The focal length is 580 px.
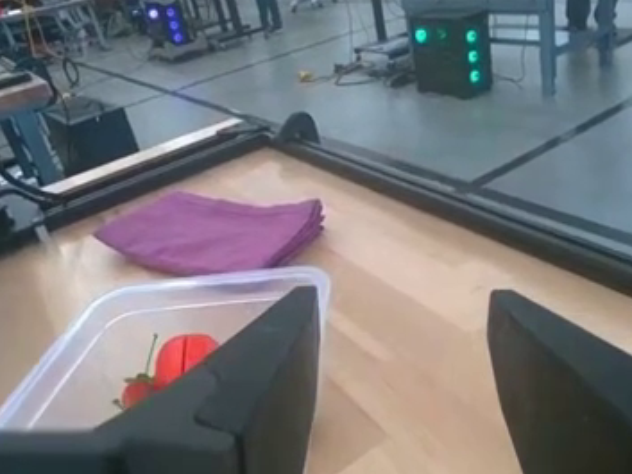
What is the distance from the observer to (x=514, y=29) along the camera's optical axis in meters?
3.627

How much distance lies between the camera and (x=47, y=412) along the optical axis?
352 millimetres

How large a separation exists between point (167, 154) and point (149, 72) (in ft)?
13.483

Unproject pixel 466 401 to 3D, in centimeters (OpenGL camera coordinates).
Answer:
(9.3, -10.2, -35.5)

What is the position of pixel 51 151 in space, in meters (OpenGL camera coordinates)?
(-1.032, 0.338, -2.330)

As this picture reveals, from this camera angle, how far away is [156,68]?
15.367ft

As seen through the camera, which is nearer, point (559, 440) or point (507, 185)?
point (559, 440)

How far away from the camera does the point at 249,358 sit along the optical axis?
0.077 meters

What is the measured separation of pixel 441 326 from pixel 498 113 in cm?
295.8

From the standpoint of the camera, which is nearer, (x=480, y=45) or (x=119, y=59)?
(x=480, y=45)

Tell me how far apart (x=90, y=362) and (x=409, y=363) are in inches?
8.30

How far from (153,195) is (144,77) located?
4119mm

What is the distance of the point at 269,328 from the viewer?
86mm

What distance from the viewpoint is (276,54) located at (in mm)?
4863

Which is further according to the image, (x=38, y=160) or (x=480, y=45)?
(x=480, y=45)

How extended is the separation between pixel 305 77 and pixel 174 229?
4.100m

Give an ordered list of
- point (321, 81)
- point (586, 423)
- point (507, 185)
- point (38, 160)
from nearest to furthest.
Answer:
point (586, 423)
point (38, 160)
point (507, 185)
point (321, 81)

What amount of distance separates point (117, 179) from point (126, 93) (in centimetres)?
388.6

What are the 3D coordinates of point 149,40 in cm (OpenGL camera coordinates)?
(-136.7, 163.1, -485.8)

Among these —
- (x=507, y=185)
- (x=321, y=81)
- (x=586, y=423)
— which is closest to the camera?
(x=586, y=423)

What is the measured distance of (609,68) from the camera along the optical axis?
3388mm

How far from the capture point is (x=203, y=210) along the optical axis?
65.0 cm

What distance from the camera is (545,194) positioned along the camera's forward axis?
2.282 m
